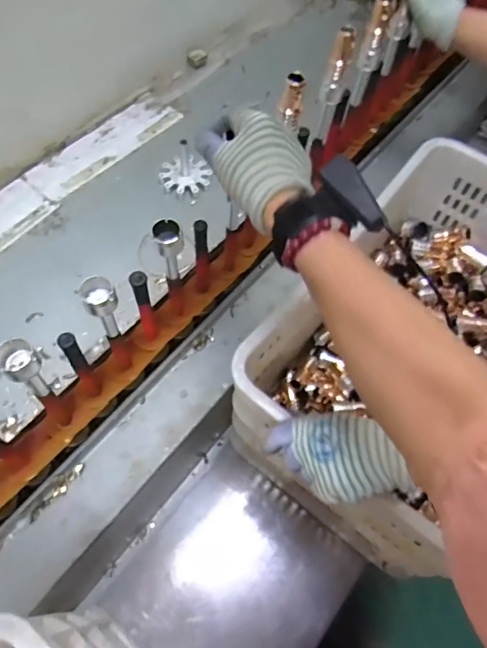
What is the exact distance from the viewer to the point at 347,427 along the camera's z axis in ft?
1.483

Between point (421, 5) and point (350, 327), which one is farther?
point (421, 5)

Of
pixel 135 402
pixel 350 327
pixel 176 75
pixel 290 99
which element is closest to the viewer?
pixel 350 327

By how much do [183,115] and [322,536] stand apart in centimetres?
76.7

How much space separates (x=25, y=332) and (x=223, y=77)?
0.638m

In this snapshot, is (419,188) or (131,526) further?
(419,188)

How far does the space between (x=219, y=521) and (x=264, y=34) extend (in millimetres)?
1050

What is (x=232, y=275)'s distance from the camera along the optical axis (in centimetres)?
68.5

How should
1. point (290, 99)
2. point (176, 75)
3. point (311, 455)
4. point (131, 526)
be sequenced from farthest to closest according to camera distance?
point (176, 75) → point (131, 526) → point (290, 99) → point (311, 455)

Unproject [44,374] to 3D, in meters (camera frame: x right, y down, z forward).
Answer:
(-0.259, 0.066, 0.605)

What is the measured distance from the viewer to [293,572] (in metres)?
0.700

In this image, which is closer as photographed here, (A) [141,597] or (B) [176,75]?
(A) [141,597]

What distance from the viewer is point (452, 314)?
81.4 cm

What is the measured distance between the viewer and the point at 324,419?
458 mm

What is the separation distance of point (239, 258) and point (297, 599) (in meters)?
0.511

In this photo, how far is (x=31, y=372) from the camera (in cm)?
42.3

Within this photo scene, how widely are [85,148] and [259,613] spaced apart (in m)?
0.796

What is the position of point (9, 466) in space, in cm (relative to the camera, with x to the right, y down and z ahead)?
(-26.5, 16.2, 52.7)

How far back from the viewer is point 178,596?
67.0 centimetres

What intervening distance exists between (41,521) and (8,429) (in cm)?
12.0

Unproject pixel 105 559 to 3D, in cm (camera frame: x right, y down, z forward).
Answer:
(-19.6, 33.4, 65.8)

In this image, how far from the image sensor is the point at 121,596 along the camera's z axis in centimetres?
64.5

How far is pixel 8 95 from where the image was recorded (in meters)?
0.730
